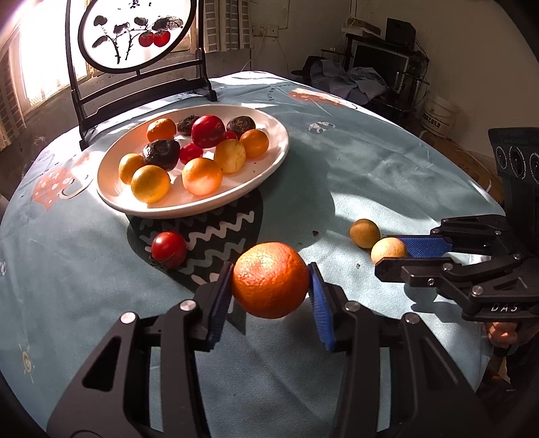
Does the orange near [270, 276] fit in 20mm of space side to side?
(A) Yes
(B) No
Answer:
(B)
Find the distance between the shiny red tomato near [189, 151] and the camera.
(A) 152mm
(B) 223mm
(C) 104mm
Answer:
(B)
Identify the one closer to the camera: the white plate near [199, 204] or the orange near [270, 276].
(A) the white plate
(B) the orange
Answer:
(B)
